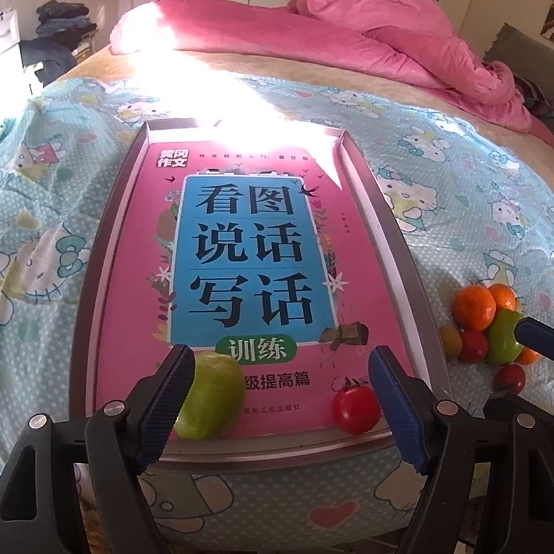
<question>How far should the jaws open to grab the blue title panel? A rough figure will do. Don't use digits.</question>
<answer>eleven centimetres</answer>
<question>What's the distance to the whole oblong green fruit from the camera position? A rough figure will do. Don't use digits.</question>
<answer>twelve centimetres</answer>
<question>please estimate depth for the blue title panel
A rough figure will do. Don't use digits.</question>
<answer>twenty-two centimetres</answer>
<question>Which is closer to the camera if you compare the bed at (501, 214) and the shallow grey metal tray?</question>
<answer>the shallow grey metal tray</answer>
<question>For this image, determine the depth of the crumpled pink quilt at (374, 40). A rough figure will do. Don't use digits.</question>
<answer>sixty centimetres</answer>
